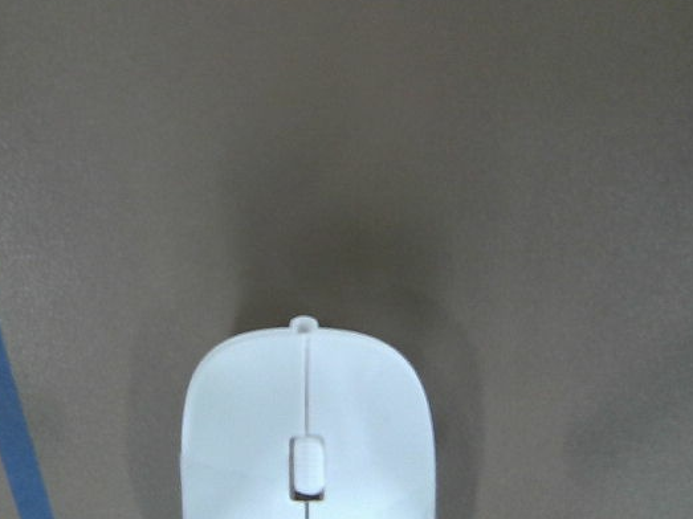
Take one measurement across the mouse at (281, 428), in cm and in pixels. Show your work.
Physical size: about 5.7 cm
Endpoints: (182, 428), (432, 428)
Size in the image = 432 - 182 = 250 px
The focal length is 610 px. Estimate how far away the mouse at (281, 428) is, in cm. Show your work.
Distance from the camera = focal length * physical size / size in the image = 610 * 5.7 / 250 = 13.9 cm
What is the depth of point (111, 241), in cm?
14.7
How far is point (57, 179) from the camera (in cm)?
14.0
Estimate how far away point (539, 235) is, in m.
0.139
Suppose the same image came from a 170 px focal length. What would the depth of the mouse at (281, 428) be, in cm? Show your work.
Distance from the camera = focal length * physical size / size in the image = 170 * 5.7 / 250 = 3.9 cm
